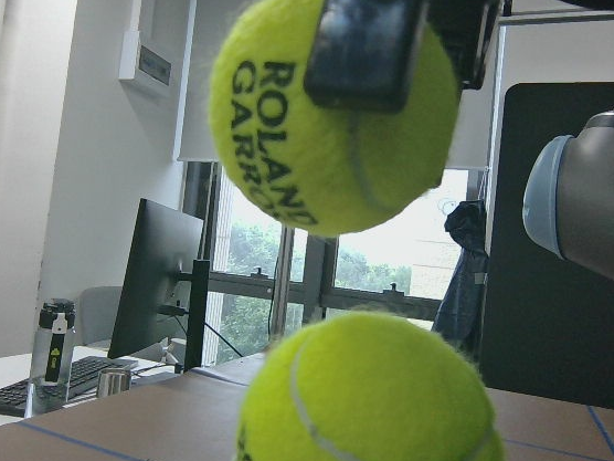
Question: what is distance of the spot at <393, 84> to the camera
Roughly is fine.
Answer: 106 mm.

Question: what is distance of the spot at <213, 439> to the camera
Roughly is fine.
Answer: 716 mm.

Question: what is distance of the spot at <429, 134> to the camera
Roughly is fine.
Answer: 130 mm.

